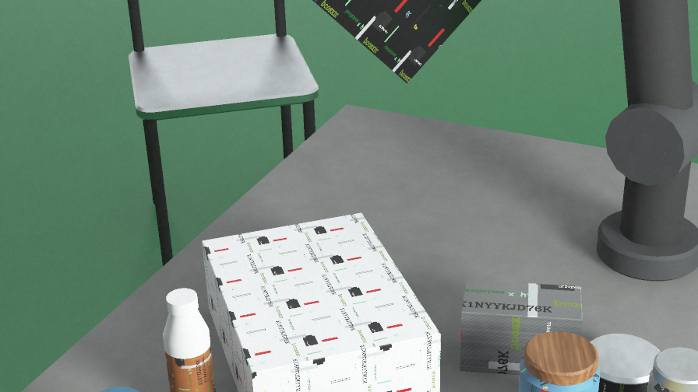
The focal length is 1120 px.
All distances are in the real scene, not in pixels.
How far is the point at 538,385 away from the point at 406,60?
0.586m

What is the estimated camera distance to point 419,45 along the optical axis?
1496 millimetres

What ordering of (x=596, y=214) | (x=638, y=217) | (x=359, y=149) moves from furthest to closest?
(x=359, y=149) → (x=596, y=214) → (x=638, y=217)

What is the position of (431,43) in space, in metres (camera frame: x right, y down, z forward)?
(0.112, -0.206, 1.515)

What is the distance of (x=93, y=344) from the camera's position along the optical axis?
1.270 metres

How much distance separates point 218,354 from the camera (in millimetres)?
1247

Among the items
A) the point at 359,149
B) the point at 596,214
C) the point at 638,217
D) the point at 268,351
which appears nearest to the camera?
the point at 268,351

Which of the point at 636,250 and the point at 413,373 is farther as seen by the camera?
the point at 636,250

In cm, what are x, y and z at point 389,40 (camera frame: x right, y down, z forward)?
(5.2, -20.0, 143.7)

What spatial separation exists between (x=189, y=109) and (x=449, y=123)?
1030 mm

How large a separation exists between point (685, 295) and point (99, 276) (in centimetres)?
184.1

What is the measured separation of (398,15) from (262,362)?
1.747 feet

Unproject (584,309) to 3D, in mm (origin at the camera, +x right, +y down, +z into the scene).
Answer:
(274, 132, 1304)

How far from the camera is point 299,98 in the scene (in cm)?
268.6

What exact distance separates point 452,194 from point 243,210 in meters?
0.290

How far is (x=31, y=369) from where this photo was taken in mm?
2513

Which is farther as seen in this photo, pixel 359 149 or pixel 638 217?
pixel 359 149

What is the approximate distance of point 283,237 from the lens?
1279mm

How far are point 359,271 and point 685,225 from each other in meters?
0.449

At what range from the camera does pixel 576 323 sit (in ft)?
3.795

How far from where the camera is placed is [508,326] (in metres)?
1.171

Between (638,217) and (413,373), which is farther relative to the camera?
(638,217)

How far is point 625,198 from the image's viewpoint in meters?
1.358
